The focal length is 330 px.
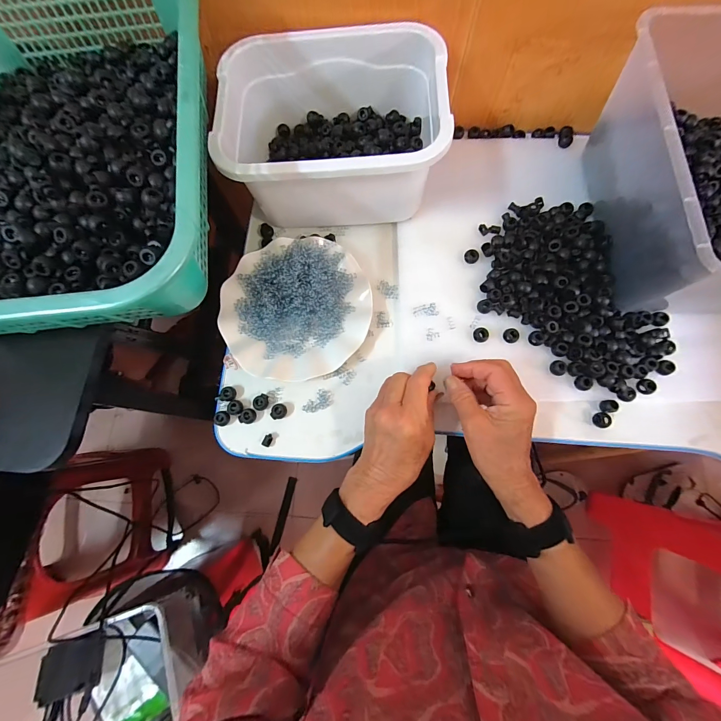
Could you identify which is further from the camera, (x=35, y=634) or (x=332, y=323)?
(x=35, y=634)

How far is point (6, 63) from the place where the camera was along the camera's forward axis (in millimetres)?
372

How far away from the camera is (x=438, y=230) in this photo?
432 millimetres

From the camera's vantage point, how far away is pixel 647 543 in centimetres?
75.1

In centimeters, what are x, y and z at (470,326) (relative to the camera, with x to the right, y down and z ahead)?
(13.4, -4.1, 40.1)

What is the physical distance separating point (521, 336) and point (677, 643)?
3.507ft

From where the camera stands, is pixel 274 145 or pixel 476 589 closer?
pixel 476 589

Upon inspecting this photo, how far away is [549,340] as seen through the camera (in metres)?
0.39

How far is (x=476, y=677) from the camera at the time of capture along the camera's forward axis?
0.25 m

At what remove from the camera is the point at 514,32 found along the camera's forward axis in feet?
1.24

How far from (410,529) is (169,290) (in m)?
0.41

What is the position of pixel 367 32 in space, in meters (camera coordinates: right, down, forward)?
(0.008, -0.367, 0.367)

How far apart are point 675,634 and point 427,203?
4.064 feet

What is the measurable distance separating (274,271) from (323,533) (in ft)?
0.97

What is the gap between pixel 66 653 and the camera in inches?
22.11

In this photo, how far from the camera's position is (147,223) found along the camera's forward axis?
0.963 feet

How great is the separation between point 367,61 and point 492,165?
0.21 meters

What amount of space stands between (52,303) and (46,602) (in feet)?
2.40

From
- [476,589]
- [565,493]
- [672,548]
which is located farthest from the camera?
[565,493]

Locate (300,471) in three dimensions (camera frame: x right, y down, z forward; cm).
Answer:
(-18.4, 34.0, 100.7)

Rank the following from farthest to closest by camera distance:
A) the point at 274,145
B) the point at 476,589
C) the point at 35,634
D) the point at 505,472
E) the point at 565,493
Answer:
1. the point at 565,493
2. the point at 35,634
3. the point at 274,145
4. the point at 476,589
5. the point at 505,472

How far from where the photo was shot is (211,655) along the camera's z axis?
0.924 ft

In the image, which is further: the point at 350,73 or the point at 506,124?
the point at 506,124
